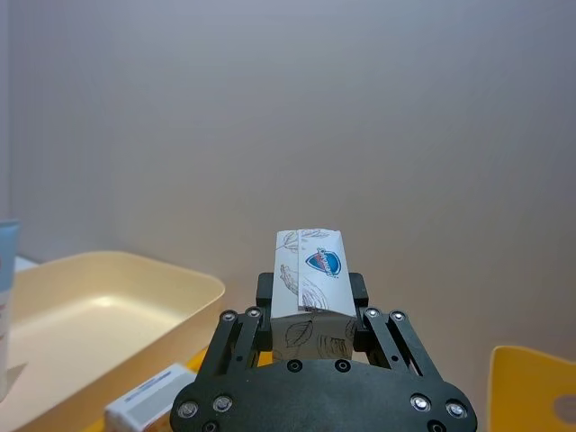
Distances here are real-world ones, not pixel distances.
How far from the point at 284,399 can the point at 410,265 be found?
324 mm

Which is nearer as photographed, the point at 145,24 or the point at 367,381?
the point at 367,381

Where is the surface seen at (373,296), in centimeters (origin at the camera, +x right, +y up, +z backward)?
(10.1, -9.6, -42.2)

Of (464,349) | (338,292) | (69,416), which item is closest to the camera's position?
(338,292)

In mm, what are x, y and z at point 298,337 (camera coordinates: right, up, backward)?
(4, -51, -148)

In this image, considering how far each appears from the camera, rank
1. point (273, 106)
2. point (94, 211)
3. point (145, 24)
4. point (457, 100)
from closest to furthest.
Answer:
point (457, 100) → point (273, 106) → point (145, 24) → point (94, 211)

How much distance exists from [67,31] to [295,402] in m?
0.713

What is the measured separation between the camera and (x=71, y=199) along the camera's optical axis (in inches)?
24.98

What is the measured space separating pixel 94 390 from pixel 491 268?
38.5 centimetres

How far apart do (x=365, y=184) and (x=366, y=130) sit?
0.062 metres

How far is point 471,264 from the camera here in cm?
37.4

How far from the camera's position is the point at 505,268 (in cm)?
36.1

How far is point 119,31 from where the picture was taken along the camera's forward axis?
53.7 cm

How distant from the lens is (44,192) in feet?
2.185

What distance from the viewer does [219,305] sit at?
1.495 feet

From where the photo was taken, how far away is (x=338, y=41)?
0.402 meters

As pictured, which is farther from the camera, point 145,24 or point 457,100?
point 145,24

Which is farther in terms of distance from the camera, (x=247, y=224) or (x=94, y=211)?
(x=94, y=211)

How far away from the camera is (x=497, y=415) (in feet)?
1.139

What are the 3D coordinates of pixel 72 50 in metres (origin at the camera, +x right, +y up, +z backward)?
(-0.365, 0.277, -0.588)

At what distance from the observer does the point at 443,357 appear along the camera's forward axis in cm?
39.7

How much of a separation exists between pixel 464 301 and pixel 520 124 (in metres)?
0.190

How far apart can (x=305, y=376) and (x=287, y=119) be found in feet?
1.204
